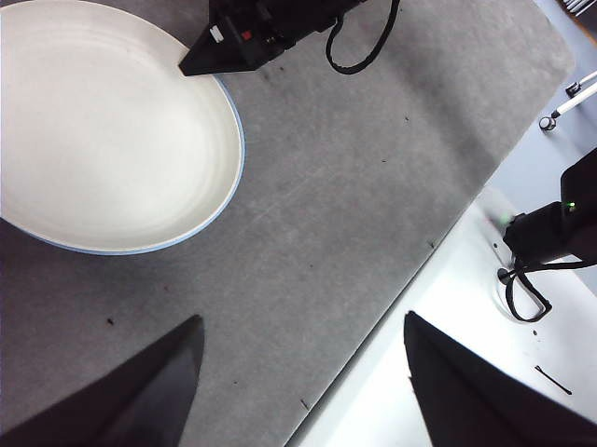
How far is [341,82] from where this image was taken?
49.0 centimetres

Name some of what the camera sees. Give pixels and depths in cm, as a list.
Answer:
- white plate (103, 130): 31.3 cm
- desk (326, 214): 41.4 cm

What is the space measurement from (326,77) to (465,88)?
0.775 ft

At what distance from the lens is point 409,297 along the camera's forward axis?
0.425 meters

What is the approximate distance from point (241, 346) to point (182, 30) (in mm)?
302

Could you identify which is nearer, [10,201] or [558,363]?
[10,201]

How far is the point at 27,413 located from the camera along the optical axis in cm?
25.7

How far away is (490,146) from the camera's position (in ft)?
1.903

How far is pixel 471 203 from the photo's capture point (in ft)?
1.701

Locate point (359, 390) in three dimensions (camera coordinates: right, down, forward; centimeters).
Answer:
(4.6, 14.3, 36.3)

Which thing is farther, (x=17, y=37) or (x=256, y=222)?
(x=256, y=222)

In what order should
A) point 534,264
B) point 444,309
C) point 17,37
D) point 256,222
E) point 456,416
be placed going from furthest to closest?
1. point 534,264
2. point 444,309
3. point 256,222
4. point 17,37
5. point 456,416

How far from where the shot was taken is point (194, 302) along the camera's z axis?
32.7 cm

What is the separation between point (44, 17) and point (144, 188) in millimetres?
133

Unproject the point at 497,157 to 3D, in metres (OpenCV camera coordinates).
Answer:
(0.261, -0.090, 0.578)

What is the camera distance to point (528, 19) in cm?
77.8

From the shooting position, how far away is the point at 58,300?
285 mm

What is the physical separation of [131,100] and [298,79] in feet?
0.630
